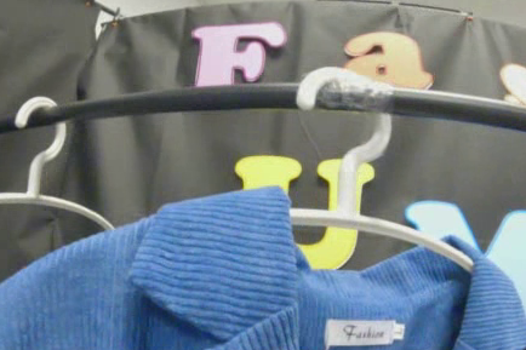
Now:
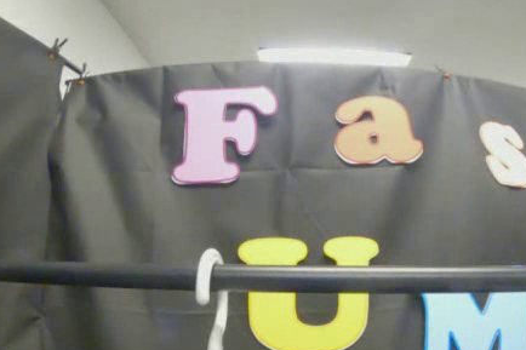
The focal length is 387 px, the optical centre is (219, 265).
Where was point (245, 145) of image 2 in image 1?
[252, 73]
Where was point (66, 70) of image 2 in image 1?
[102, 14]
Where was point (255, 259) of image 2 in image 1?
[249, 176]
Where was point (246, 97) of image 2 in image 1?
[257, 31]
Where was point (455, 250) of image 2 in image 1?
[462, 182]
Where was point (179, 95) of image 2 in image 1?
[196, 30]
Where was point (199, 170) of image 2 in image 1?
hidden
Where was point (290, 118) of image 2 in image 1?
[298, 49]
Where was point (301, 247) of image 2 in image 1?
[295, 166]
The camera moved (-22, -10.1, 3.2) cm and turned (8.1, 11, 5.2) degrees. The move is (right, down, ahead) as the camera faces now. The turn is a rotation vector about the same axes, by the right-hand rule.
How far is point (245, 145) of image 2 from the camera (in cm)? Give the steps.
Same point in image 1: (252, 73)
Lens distortion: too large to triangulate
Estimated depth ≈ 102.2 cm
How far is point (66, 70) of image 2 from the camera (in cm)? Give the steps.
Same point in image 1: (102, 14)
Lens distortion: too large to triangulate
Estimated depth ≈ 115.1 cm
